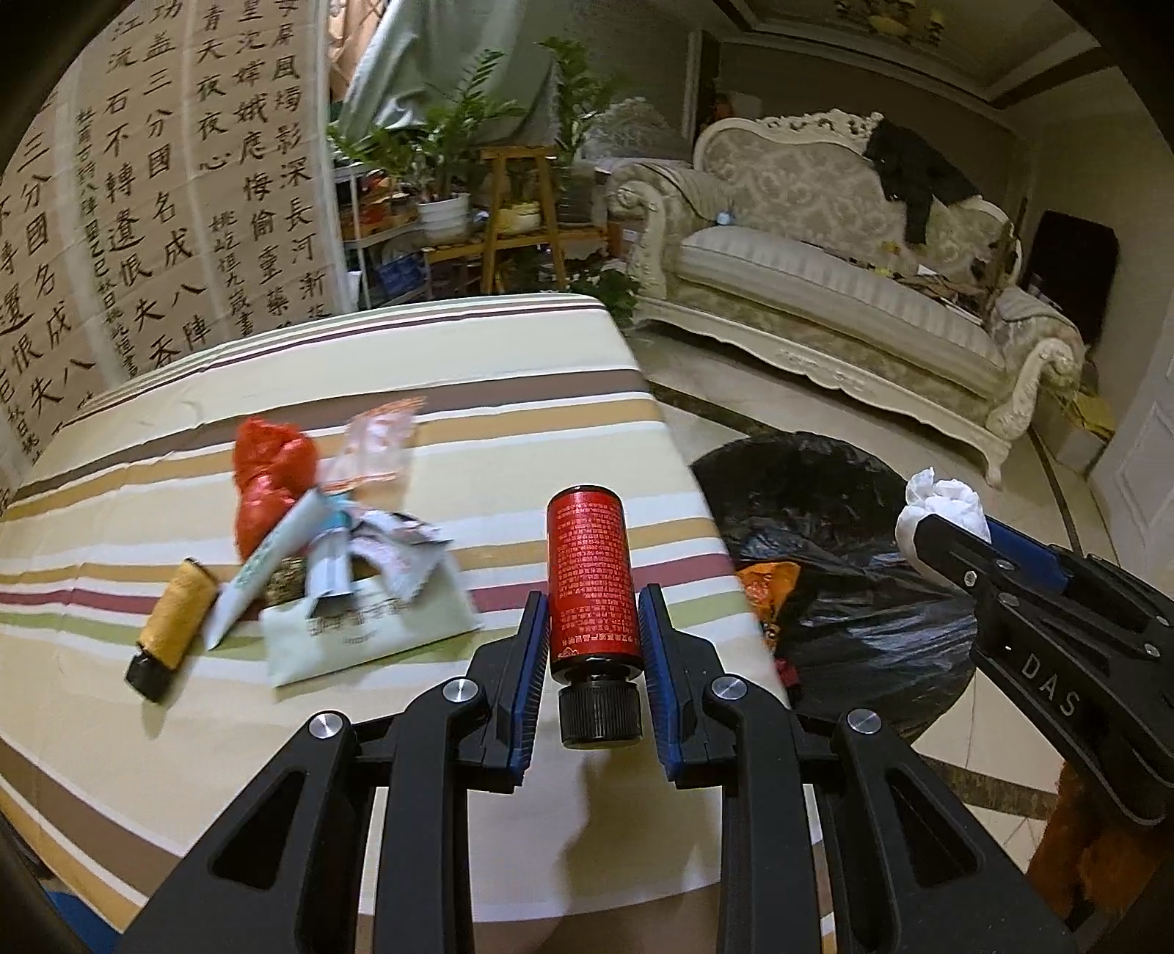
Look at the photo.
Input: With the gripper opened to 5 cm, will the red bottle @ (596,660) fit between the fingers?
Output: Yes.
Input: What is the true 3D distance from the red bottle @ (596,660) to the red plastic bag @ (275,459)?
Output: 18.6 cm or so.
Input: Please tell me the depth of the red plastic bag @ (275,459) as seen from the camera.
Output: I'd estimate 18.2 cm.
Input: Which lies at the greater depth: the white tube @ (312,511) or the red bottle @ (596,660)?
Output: The white tube is more distant.
